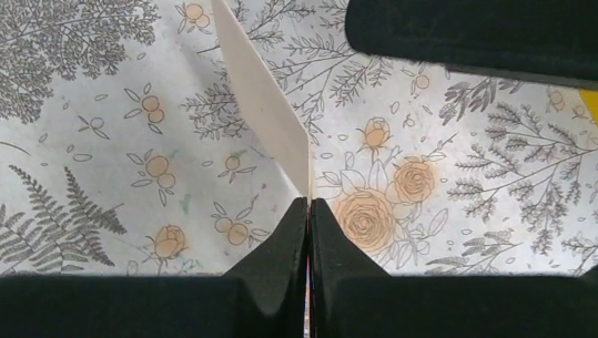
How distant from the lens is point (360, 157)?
0.298 meters

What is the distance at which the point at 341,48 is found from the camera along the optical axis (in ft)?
0.976

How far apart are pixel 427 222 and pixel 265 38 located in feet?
0.506

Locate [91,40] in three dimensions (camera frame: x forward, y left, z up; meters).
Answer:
(0.275, 0.119, 0.074)

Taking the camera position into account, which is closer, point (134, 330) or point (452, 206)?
point (134, 330)

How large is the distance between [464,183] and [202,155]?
0.549ft

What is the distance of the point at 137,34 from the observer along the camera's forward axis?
10.99 inches

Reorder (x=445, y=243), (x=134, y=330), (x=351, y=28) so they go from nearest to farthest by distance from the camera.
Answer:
(x=134, y=330) < (x=351, y=28) < (x=445, y=243)

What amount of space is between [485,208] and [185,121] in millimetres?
199

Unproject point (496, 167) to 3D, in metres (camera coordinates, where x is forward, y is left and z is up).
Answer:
(0.312, -0.132, 0.001)

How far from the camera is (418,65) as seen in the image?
0.305 metres

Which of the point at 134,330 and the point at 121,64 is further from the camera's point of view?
the point at 121,64

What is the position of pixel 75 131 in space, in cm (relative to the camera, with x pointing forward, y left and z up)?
(27.3, 12.6, 2.2)

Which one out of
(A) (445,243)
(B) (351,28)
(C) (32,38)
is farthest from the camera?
(A) (445,243)

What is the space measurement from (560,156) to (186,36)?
10.22 inches

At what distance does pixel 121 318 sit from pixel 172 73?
0.264 meters

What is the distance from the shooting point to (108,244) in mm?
275

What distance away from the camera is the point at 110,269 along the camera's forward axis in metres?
0.275

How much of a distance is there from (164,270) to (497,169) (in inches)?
8.63

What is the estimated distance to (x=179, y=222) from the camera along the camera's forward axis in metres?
0.281

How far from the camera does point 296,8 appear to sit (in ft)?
0.963

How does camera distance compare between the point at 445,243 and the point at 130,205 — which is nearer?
the point at 130,205

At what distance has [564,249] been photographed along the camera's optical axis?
0.319 m
